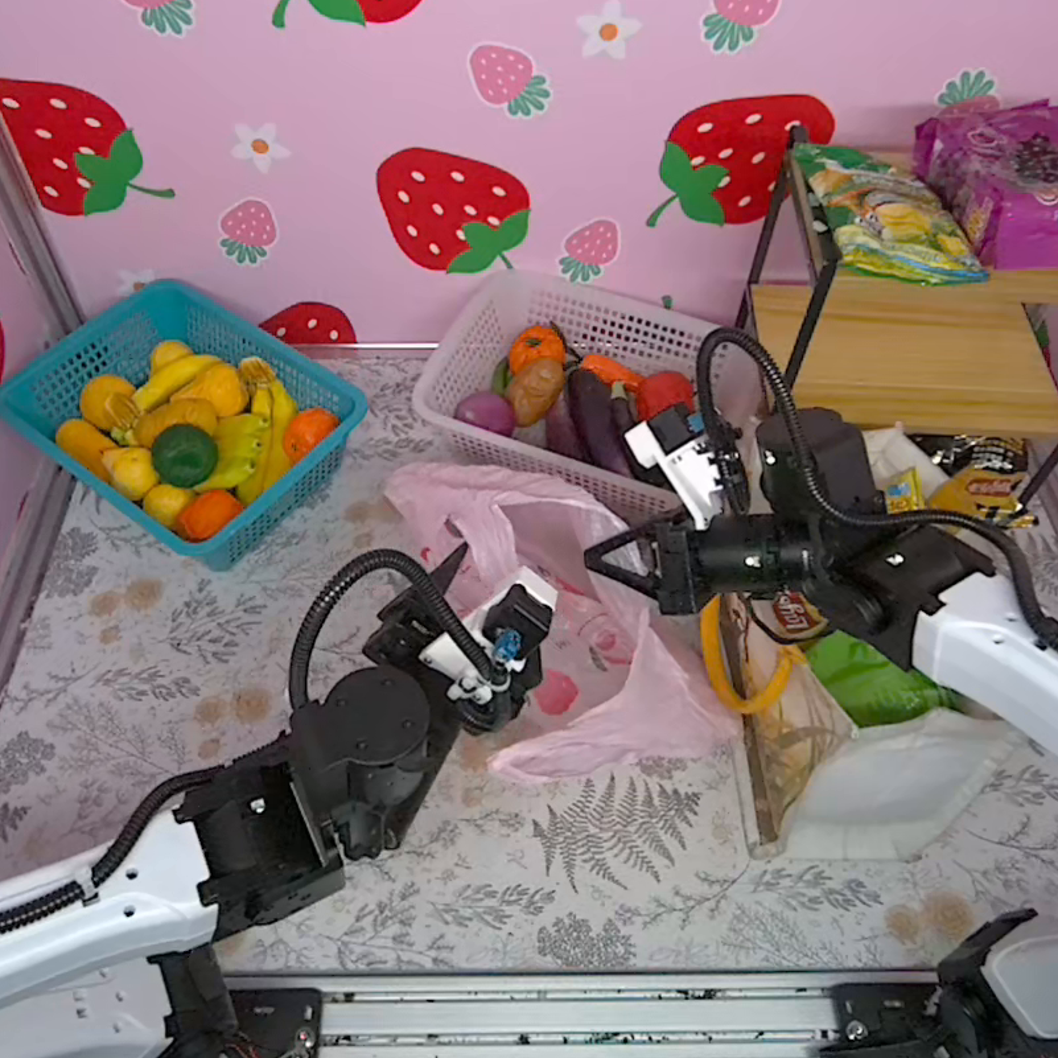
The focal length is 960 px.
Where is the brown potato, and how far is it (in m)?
(536, 385), 1.115 m
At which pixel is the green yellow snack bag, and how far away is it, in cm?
(885, 225), 80.0 cm
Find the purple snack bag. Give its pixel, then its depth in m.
(1036, 186), 0.789 m
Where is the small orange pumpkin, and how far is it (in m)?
(534, 344), 1.175 m
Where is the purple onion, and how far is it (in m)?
(490, 411), 1.113 m
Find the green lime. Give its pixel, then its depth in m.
(185, 456), 1.011 m
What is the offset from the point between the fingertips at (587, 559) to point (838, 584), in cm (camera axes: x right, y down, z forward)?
14.3, -0.3, -16.0
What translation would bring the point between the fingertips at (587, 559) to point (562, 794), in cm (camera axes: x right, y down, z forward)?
-1.2, 23.0, 11.8
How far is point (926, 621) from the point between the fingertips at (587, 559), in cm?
27.3
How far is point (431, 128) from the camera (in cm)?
104.8
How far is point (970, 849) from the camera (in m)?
0.851
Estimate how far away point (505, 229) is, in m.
1.153
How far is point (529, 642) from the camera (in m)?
0.562
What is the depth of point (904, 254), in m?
0.784
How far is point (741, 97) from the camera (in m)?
1.017
